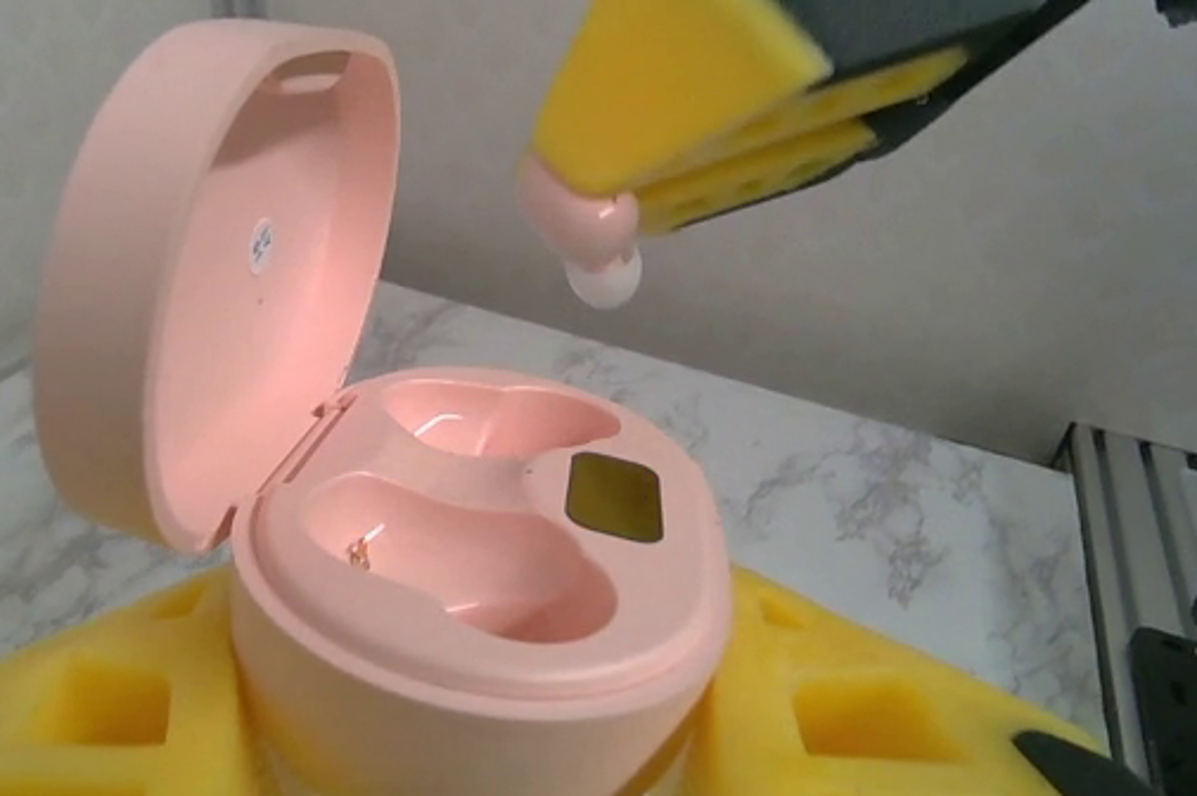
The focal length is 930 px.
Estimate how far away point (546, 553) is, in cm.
7.4
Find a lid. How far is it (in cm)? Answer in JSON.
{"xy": [205, 271], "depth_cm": 7.9}
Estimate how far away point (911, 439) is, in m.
0.654
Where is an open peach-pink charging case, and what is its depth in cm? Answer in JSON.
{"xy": [465, 652], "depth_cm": 5.8}
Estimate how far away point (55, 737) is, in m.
0.064
